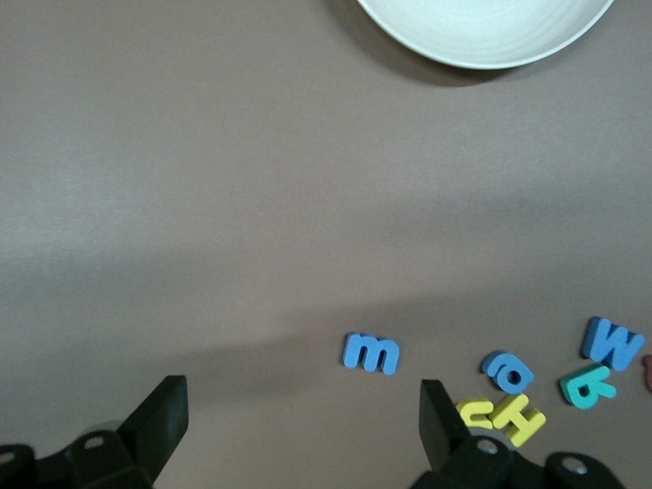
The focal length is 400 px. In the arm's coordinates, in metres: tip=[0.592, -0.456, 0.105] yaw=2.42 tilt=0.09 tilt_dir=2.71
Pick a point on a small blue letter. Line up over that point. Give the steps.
Small blue letter: pixel (379, 351)
Spot straight below the gripper: (301, 329)
Gap right in the image ~ 0.053 m
Gap up in the image ~ -0.016 m
Image right, in the arm's axes = (cos(yaw), sin(yaw)) = (cos(2.42), sin(2.42)) = (-0.751, 0.661)
Image up, in the arm's axes = (-sin(yaw), cos(yaw)) = (-0.661, -0.751)
Move = gap right * image right + gap up * image up = 0.053 * (-0.751, 0.661) + (-0.016) * (-0.661, -0.751) = (-0.029, 0.047) m
Goal = tip + move = (0.592, -0.456) + (-0.029, 0.047) = (0.563, -0.409) m
Distance to move = sqrt((-0.029)**2 + 0.047**2) = 0.055 m
Lined up before the move (within 0.02 m)? 0.055 >= 0.02, so no
